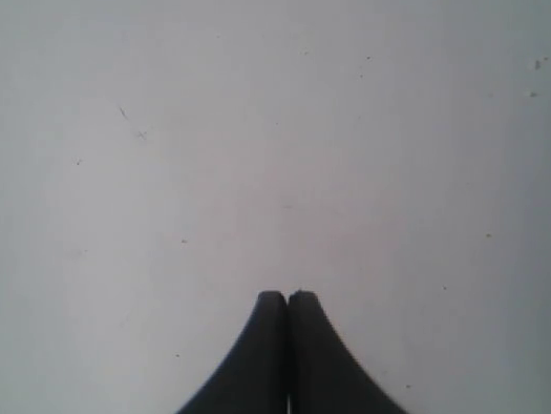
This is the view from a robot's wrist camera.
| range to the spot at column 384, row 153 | 283 mm. |
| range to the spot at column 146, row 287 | 282 mm. |
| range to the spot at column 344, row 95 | 283 mm. |
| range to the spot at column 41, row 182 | 282 mm. |
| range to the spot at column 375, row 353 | 282 mm. |
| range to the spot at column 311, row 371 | 83 mm. |
